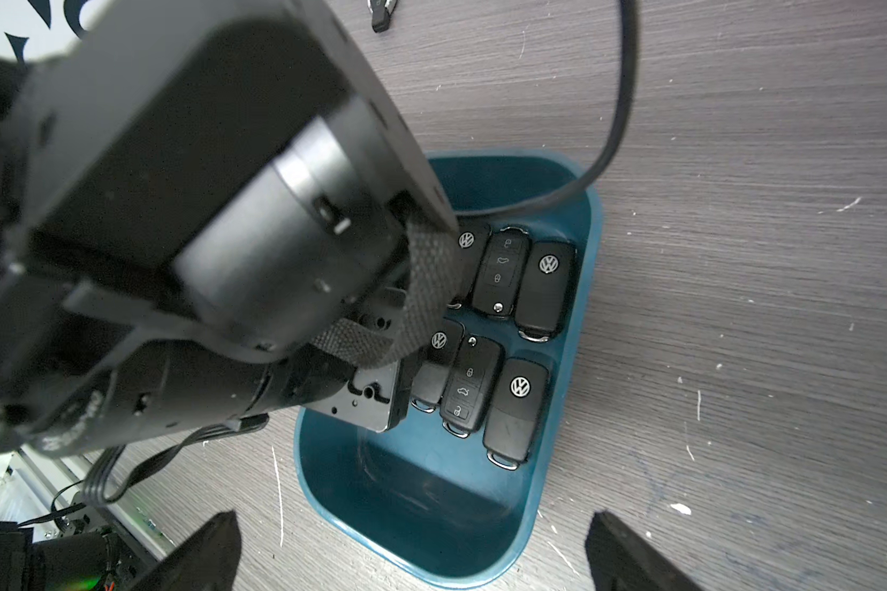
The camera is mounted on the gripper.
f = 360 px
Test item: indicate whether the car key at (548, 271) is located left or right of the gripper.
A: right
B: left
A
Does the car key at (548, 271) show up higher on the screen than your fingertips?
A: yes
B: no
A
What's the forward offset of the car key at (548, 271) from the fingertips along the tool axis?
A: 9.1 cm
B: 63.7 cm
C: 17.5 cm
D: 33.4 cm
C
